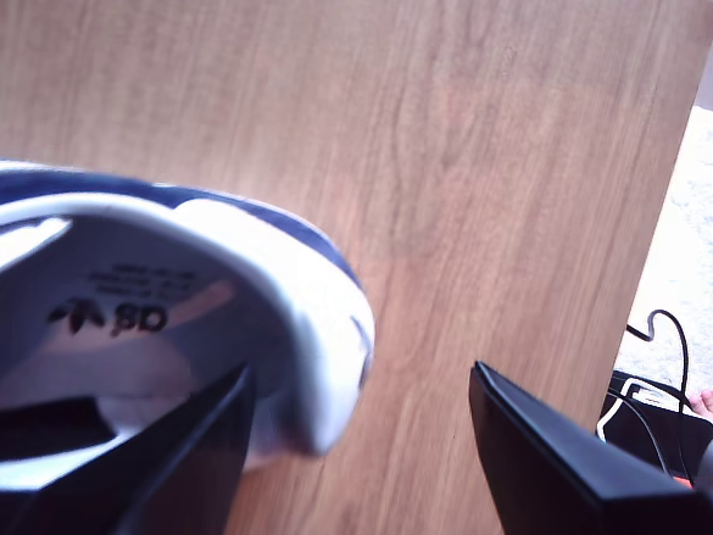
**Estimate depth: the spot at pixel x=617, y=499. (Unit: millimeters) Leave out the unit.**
75

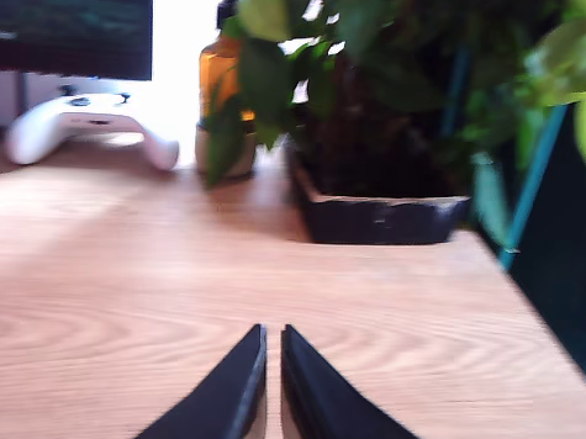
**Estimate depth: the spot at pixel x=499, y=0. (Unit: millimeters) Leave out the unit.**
360

